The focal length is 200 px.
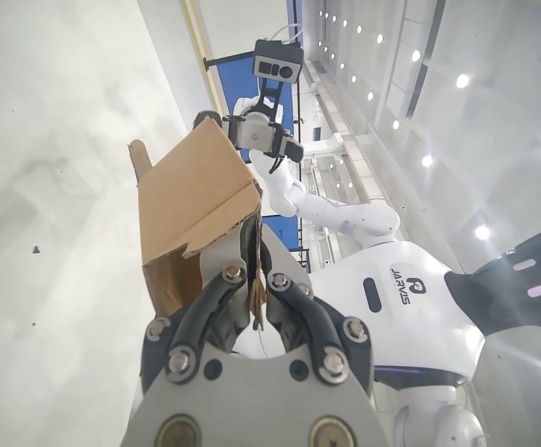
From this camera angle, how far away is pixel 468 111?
3012 millimetres

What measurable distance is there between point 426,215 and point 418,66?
2.971m

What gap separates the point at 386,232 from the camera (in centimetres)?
52.7

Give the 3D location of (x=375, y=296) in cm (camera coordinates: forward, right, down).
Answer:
(38.6, 22.7, 13.5)

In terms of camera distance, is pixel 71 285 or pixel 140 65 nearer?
pixel 71 285

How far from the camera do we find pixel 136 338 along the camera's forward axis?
352 mm

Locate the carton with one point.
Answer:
(190, 199)

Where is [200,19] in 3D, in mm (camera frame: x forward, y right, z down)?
(2103, -647, -2321)

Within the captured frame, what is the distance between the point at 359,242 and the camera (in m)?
0.589

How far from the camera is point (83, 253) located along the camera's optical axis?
0.270 m

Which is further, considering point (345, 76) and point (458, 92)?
point (345, 76)

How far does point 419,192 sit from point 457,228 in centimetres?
108.7

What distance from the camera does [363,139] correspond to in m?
5.658

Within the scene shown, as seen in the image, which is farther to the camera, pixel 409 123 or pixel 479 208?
pixel 409 123

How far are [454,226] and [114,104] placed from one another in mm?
5180

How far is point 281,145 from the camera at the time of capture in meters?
0.292

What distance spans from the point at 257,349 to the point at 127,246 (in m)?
0.370

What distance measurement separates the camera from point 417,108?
13.027ft
